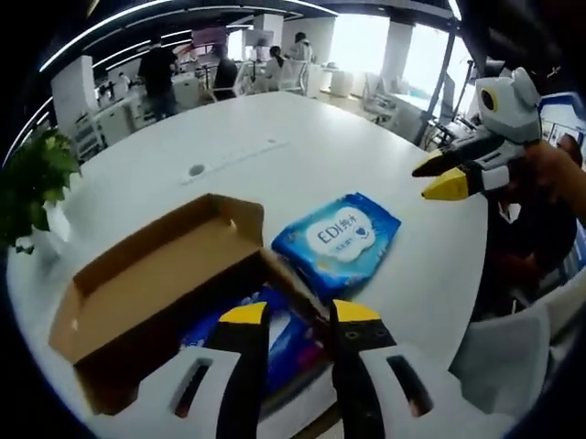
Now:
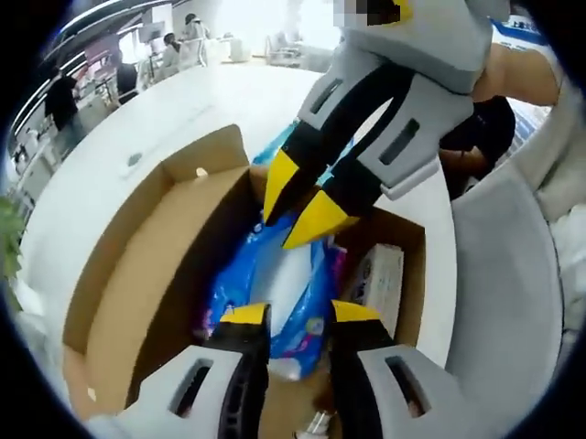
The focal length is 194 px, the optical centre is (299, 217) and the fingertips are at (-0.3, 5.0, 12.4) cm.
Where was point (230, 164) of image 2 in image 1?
[251, 235]
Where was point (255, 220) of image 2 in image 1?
[257, 289]
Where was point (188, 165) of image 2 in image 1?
[226, 210]
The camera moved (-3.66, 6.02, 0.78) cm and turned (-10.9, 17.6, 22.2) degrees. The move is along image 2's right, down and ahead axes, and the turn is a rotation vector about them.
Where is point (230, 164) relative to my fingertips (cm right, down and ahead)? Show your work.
In image 1: (251, 235)
Lens distortion: too large to triangulate
Estimated depth ≈ 16.0 cm
Right of the camera ≈ -6.2 cm
Down from the camera ≈ -4.8 cm
Offset = (right, down, depth) − fingertips = (-6.2, -4.8, 16.0) − (-0.3, 5.0, 12.4) = (-5.9, -9.8, 3.6) cm
Between the fingers? no
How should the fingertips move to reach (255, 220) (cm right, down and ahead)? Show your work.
In image 1: (257, 289)
Lens distortion: too large to triangulate
Estimated depth ≈ 16.7 cm
Right of the camera = (x − centre x) × depth / focal length = (255 − 299) × 16.7 / 194 = -3.8 cm
Down from the camera = (y − centre y) × depth / focal length = (220 − 217) × 16.7 / 194 = 0.3 cm
Offset = (right, down, depth) − fingertips = (-3.8, 0.3, 16.7) − (-0.3, 5.0, 12.4) = (-3.5, -4.7, 4.3) cm
Between the fingers? no
